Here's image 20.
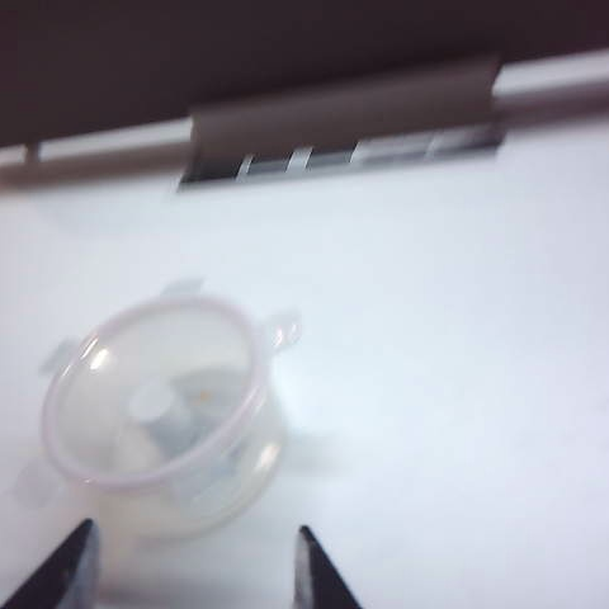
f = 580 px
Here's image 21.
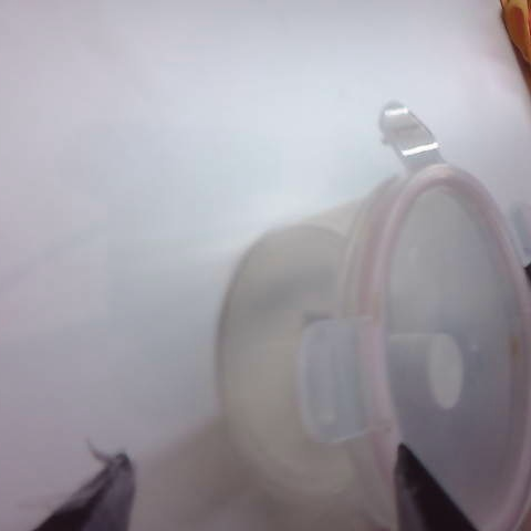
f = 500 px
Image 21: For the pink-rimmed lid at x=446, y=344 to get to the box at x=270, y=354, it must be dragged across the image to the left.
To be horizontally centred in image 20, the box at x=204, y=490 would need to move right.
